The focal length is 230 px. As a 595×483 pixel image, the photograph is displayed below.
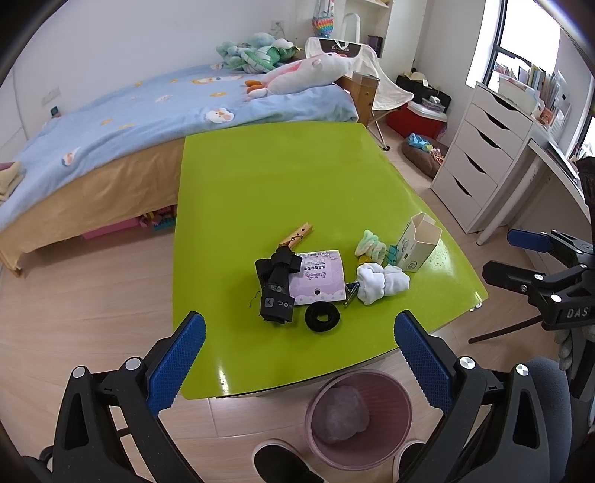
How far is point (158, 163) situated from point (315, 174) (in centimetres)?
46.4

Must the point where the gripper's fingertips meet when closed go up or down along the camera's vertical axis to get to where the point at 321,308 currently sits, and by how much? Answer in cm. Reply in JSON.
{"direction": "down", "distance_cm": 2.7}

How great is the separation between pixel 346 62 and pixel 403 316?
80.7 cm

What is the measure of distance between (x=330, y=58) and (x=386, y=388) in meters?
0.920

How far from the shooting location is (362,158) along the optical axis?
479 millimetres

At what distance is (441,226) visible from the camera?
0.384m

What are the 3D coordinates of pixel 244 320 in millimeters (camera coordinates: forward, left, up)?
(245, 63, -77)

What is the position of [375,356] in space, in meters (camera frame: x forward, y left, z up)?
(0.230, -0.086, -0.119)

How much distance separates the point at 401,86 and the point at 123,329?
220.3 centimetres

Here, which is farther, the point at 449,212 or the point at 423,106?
the point at 423,106

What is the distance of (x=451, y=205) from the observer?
3.265ft

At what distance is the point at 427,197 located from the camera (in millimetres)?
1063

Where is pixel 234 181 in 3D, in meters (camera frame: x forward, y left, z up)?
(0.387, 0.118, 0.126)

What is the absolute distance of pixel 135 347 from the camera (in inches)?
20.74

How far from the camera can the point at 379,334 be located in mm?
245

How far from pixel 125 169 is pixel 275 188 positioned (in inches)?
19.78

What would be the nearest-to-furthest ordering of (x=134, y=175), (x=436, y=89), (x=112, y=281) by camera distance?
(x=134, y=175) → (x=112, y=281) → (x=436, y=89)

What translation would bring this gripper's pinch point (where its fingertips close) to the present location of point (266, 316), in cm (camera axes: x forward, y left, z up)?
(8.9, 3.4, -2.9)

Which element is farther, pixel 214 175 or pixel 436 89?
pixel 436 89

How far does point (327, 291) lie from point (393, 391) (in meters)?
0.310

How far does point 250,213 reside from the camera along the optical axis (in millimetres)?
343

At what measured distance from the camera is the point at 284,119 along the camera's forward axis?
0.557 m

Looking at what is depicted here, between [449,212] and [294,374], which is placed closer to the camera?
[294,374]

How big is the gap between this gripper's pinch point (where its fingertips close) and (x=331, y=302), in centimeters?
14.4

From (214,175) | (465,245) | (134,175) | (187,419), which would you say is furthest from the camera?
(465,245)

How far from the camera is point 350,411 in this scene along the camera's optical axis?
471 mm

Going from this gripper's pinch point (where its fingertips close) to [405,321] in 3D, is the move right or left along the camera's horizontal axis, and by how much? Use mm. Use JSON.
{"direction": "right", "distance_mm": 50}
